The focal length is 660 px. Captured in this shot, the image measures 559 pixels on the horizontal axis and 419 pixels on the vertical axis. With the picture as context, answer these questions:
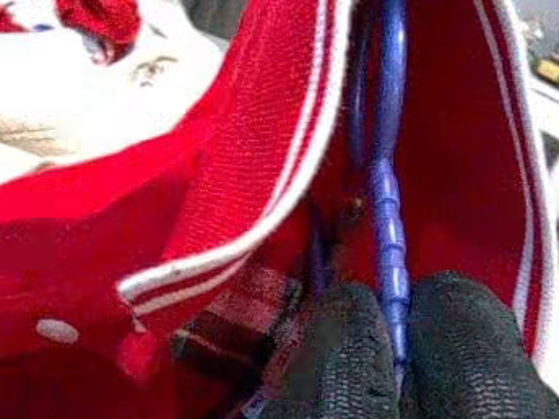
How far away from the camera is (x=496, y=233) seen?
12.3cm

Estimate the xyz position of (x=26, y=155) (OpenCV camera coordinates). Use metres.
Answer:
(-0.149, -0.032, 0.409)

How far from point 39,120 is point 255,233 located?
39.9cm

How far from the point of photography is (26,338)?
7.71 inches

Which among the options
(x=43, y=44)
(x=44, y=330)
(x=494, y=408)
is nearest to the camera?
(x=494, y=408)

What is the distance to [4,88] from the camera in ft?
1.488

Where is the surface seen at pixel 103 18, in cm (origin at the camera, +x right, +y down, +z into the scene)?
(-18.1, -19.7, 71.2)

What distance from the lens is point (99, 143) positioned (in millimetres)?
476

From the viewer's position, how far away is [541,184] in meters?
0.115

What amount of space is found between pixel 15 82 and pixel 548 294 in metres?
0.425

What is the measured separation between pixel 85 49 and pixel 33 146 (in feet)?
0.894

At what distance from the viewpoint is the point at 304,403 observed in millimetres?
66

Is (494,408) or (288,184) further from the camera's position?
(288,184)

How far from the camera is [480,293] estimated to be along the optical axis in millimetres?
82

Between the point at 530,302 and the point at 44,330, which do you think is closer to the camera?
the point at 530,302

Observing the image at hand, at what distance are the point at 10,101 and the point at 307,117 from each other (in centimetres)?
39.7

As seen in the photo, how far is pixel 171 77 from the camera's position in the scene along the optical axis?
684 millimetres

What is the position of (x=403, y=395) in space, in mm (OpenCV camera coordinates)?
(15, 22, 77)

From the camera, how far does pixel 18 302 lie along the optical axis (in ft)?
0.600

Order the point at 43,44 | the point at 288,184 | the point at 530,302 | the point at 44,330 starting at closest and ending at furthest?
the point at 288,184 < the point at 530,302 < the point at 44,330 < the point at 43,44

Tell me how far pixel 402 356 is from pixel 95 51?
0.681 meters

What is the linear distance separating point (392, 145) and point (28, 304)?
0.387ft

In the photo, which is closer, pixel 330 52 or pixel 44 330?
pixel 330 52
